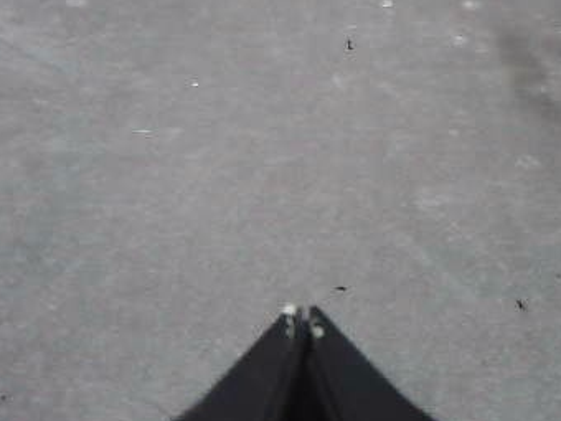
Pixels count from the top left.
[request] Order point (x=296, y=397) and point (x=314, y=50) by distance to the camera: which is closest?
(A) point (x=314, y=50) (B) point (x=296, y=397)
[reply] (B)
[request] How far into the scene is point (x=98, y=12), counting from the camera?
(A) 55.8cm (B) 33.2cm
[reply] (A)
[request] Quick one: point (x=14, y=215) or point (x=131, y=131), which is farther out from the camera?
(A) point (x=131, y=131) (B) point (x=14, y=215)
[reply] (A)
